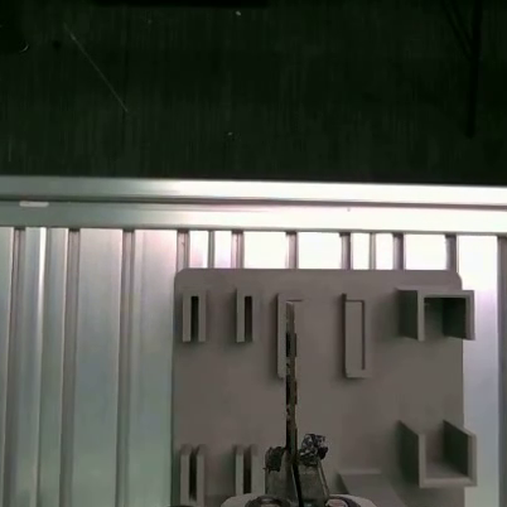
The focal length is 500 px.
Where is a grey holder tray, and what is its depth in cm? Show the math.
Location: (380, 333)
Edges: (173, 395), (462, 395)
Span in the image = 462 - 173 = 289 px
Real span ≈ 20.7 cm
Distance from the camera = focal length × real span / span in the image = 500 × 20.7 / 289 = 35.8 cm
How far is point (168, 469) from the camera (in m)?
0.353
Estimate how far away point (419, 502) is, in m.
0.353
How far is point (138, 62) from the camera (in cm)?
119.6
